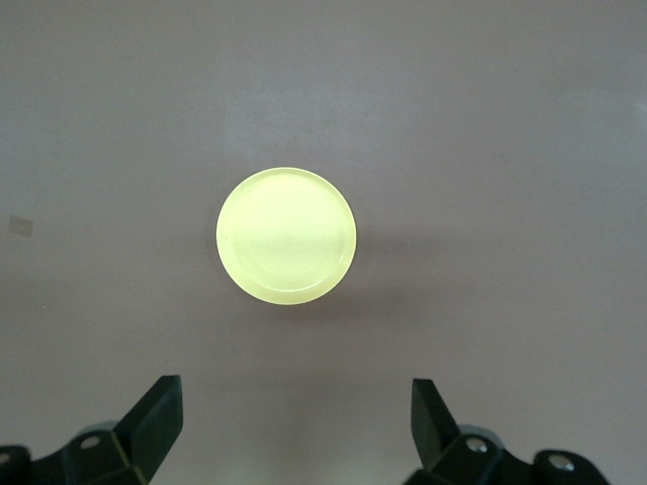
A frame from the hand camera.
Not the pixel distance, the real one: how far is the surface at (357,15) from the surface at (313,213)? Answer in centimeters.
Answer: 25.7 cm
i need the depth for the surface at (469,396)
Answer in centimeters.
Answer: 57.1 cm
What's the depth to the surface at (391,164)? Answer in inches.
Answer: 20.6 in
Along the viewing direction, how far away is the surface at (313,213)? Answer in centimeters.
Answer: 53.1 cm
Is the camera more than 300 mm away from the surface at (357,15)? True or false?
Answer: true
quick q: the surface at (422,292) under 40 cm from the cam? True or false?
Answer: false
